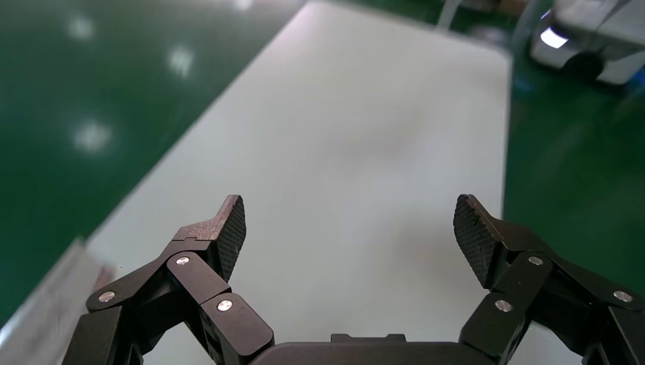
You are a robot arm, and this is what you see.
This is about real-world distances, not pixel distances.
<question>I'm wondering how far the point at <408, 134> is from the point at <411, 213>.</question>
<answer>Roughly 17.9 centimeters.</answer>
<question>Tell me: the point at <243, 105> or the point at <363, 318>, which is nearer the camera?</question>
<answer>The point at <363, 318>.</answer>
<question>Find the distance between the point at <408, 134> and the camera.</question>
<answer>Roughly 66.1 centimeters.</answer>
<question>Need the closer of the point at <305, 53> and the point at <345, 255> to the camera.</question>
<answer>The point at <345, 255>.</answer>
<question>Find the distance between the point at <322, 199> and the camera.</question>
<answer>Roughly 55.0 centimeters.</answer>
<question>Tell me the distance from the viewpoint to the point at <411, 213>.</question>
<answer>Roughly 56.6 centimeters.</answer>
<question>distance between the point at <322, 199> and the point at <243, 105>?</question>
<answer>Roughly 24.7 centimeters.</answer>
